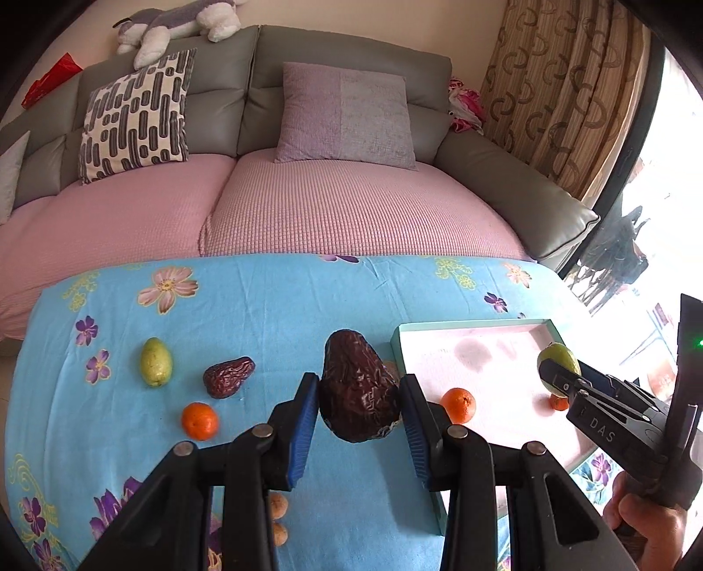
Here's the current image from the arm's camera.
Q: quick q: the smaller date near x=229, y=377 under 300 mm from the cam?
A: Yes
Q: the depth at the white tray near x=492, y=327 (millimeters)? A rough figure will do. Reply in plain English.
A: In this image, the depth of the white tray near x=492, y=327 is roughly 345 mm.
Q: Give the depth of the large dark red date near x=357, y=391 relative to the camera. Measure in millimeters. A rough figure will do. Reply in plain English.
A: From where the picture was taken, the large dark red date near x=357, y=391 is about 108 mm away.
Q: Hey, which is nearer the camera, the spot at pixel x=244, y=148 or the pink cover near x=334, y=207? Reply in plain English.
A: Of the spot at pixel x=244, y=148 and the pink cover near x=334, y=207, the shallower in depth is the pink cover near x=334, y=207.
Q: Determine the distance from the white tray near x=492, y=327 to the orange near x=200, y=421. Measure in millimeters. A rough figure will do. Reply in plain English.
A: As the crow flies, the white tray near x=492, y=327 to the orange near x=200, y=421 is 369 mm.
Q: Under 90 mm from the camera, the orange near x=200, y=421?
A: No
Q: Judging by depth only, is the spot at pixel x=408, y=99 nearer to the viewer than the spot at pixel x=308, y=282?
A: No
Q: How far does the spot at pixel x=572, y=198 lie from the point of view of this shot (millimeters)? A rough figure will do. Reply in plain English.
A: Judging by eye, the spot at pixel x=572, y=198 is 561 mm from the camera.
